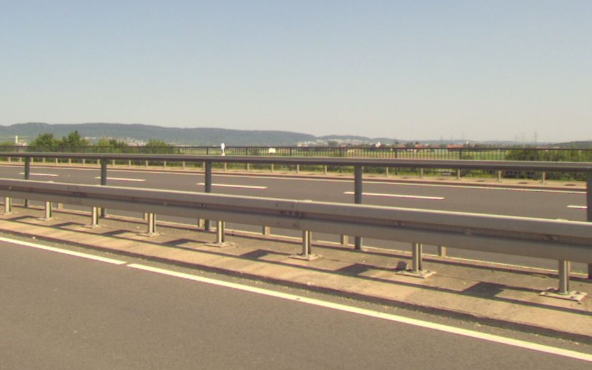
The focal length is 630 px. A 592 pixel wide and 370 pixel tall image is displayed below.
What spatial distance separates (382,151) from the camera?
23.9m

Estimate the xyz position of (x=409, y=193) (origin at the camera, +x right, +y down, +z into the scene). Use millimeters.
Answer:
(3231, 213, 18424)

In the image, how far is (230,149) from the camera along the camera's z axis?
28.5 meters

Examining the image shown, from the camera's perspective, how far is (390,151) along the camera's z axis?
23541 mm

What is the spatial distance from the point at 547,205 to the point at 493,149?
6344mm

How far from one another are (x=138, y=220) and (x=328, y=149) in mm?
13336

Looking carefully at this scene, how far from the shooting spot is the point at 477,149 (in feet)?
71.2

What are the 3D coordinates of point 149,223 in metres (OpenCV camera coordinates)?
(-2.94, 0.74, 12.47)

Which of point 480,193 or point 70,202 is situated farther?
point 480,193

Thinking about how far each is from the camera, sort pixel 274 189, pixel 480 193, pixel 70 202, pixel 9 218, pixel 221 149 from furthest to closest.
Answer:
pixel 221 149 > pixel 274 189 > pixel 480 193 > pixel 9 218 > pixel 70 202

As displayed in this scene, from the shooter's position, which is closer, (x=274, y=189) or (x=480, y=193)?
(x=480, y=193)

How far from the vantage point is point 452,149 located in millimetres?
22148

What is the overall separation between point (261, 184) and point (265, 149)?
5.15m

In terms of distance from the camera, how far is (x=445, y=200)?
16.7 meters

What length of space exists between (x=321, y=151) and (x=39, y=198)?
54.9ft

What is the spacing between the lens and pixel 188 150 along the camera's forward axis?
30.1m

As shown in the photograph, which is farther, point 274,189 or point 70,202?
point 274,189

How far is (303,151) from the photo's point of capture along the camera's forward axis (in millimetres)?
26151

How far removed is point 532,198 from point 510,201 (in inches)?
30.7

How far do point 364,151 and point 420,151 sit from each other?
2.34 m

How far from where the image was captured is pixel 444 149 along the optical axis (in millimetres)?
22292

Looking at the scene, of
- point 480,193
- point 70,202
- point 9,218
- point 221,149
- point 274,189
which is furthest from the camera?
point 221,149

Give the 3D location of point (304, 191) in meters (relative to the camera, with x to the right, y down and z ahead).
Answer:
(0.26, 0.17, 19.65)
